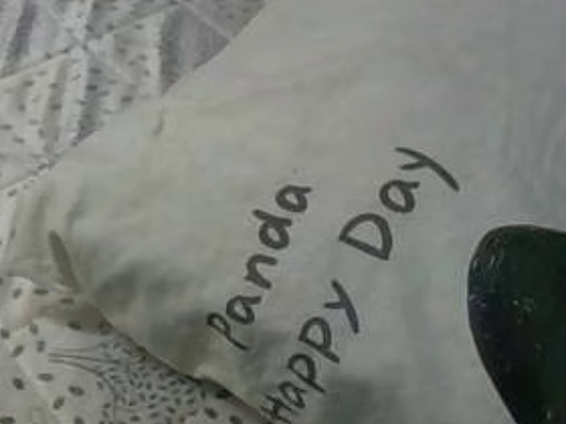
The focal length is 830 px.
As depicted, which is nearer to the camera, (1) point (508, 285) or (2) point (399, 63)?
(1) point (508, 285)

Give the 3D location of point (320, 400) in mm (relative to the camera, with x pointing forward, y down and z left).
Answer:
(388, 87, -16)

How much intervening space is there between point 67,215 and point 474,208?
19.8cm

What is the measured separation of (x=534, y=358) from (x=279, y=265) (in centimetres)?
29.1

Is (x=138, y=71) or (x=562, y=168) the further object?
(x=138, y=71)

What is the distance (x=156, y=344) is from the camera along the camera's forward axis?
1.439 feet

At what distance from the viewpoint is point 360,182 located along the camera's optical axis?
388 millimetres

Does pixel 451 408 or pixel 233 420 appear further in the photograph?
pixel 233 420

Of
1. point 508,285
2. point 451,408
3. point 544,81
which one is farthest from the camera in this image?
point 544,81

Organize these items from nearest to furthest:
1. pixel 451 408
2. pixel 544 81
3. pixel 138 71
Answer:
pixel 451 408 < pixel 544 81 < pixel 138 71

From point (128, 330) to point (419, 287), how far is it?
0.538 feet

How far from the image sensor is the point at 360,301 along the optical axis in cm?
37.3

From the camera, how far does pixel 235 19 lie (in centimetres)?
69.3

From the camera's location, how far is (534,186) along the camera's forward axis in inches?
15.30

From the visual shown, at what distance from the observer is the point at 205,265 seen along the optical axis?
1.289 feet

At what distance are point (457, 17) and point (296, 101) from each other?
10.5 cm

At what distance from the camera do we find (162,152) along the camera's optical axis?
0.417m

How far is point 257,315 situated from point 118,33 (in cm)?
35.9

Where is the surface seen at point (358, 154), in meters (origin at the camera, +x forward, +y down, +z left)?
(0.395, -0.027, -0.034)

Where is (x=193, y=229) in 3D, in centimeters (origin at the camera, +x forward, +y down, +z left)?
(39.7, 0.8, 4.4)

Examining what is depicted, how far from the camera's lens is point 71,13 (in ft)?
2.201

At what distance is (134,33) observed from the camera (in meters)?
0.664

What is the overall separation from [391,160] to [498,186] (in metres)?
0.048
